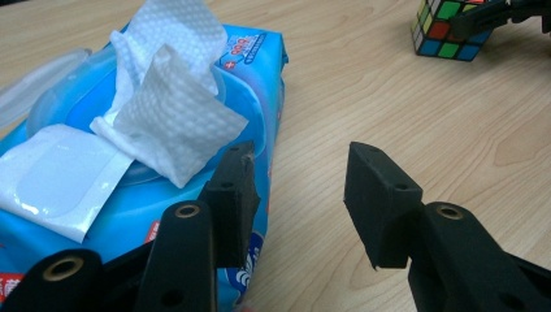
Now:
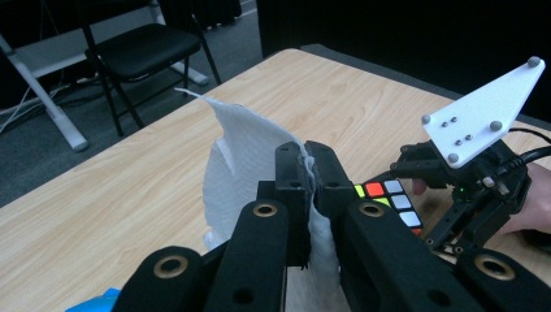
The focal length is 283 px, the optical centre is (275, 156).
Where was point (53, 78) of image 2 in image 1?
out of view
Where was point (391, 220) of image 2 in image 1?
on the gripper
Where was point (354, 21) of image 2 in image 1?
out of view
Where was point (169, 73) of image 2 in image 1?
out of view
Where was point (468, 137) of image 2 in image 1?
out of view
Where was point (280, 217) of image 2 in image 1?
on the gripper
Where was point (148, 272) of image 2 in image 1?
on the gripper
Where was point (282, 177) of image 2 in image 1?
on the gripper
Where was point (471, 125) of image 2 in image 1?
out of view
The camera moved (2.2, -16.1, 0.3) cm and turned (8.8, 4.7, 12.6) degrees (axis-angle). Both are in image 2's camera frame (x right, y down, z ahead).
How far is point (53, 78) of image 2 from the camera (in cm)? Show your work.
Match in image 1: out of view, so can't triangulate
Depth by eye ≈ 165.0 cm
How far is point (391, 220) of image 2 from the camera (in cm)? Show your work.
Match in image 1: it moves with the camera, so can't triangulate
Depth by eye ≈ 6.7 cm
